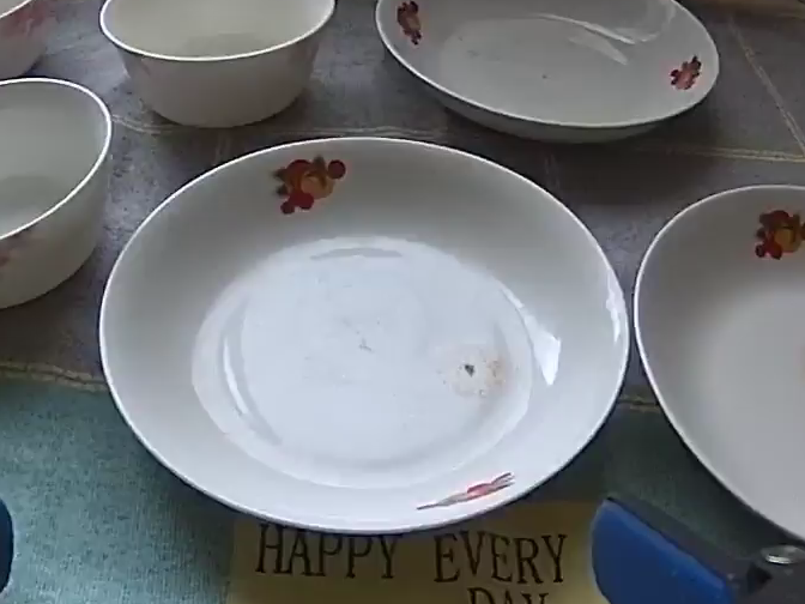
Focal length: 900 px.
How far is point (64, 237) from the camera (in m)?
0.318
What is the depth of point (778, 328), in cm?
32.0
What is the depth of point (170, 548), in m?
0.273
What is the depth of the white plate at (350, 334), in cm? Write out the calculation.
Physical span ≈ 17.7 cm
Edges: (100, 335), (628, 335)
Span in pixels = 628 − 100 = 528 px
Depth = focal length × physical span / span in pixels = 900 × 17.7 / 528 = 30.2 cm
